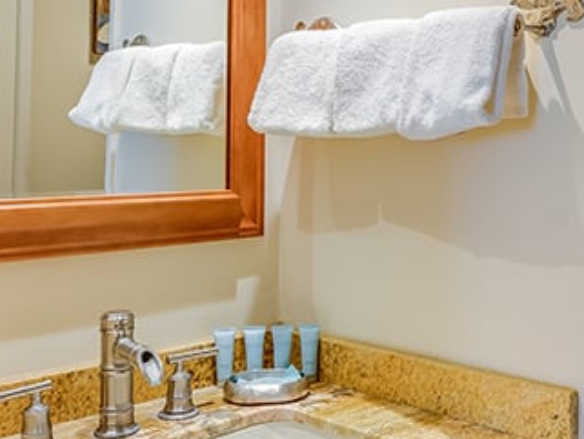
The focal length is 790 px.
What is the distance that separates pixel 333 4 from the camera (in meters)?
1.38

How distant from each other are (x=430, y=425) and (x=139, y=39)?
763mm

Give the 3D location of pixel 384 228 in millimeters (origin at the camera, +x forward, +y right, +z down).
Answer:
(1320, 161, 15)

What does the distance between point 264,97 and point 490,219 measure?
425 millimetres

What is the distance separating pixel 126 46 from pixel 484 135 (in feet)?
1.91

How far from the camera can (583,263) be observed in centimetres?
104

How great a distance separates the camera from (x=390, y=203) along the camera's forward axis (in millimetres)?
1308

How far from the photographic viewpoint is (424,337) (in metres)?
1.26

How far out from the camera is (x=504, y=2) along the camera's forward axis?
1.12 metres

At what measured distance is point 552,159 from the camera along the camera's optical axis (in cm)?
107

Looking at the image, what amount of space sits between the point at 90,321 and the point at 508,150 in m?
0.69

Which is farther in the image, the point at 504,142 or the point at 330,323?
the point at 330,323

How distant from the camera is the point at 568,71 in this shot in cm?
105

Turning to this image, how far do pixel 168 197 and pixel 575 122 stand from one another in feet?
2.20

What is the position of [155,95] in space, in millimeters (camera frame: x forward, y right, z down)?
(1340, -212, -202)

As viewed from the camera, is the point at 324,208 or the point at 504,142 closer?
the point at 504,142

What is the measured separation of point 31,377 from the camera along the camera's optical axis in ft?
4.01

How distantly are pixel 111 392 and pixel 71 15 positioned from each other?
22.0 inches

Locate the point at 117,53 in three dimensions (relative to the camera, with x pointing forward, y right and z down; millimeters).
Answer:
(1296, -262, -259)

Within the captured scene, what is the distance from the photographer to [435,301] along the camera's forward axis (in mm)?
1240

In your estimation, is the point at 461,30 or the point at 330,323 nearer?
the point at 461,30
